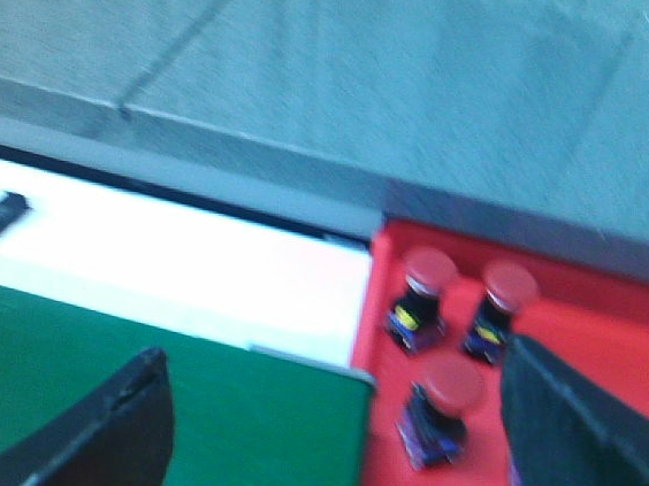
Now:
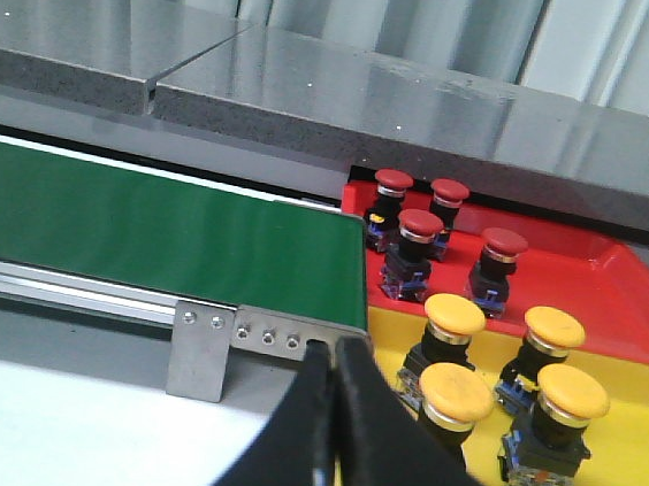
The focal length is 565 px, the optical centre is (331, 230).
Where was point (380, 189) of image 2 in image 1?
[411, 282]
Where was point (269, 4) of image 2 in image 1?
out of view
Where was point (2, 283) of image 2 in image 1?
out of view
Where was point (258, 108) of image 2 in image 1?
[259, 141]
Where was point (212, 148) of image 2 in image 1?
[210, 178]
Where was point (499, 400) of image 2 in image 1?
out of view
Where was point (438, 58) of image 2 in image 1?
out of view
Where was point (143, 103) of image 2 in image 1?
[117, 130]
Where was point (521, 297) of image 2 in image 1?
hidden
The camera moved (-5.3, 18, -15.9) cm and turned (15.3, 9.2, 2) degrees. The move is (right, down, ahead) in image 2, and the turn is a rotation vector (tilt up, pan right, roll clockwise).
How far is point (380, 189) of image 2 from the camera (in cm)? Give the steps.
Match in image 1: (411, 282)
Lens distortion: small
Corrected for the turn = (411, 282) rotated by (-15.3, -9.2, -2) degrees = (326, 439)
Disparity in y = 439 − 189 = 250 px
Pixels from centre = 439 − 230 = 209 px
Depth = (focal length × move down − pixels from centre × move ahead) / disparity = (565 × 18 − 209 × (-15.9)) / 250 = (10170 − (-3323.1)) / 250 = 13493.1 / 250 = 54.0 cm
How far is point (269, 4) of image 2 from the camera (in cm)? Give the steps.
Match in image 1: out of view, so can't triangulate
Depth by eye ≈ 117.7 cm
